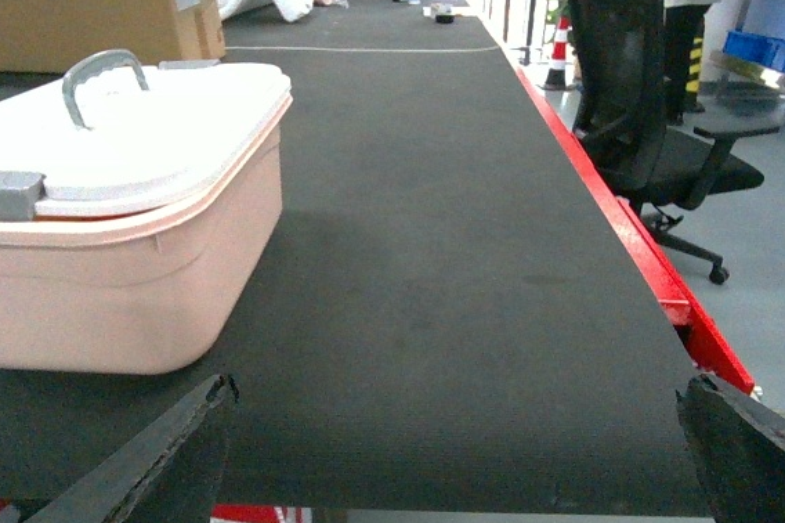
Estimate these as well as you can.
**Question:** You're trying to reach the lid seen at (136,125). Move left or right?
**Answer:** My answer: left.

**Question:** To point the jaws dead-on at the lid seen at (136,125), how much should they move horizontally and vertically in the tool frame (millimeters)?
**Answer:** Go 219 mm to the left and 48 mm down.

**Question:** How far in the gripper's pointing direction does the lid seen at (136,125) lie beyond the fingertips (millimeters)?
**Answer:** It's 335 mm.

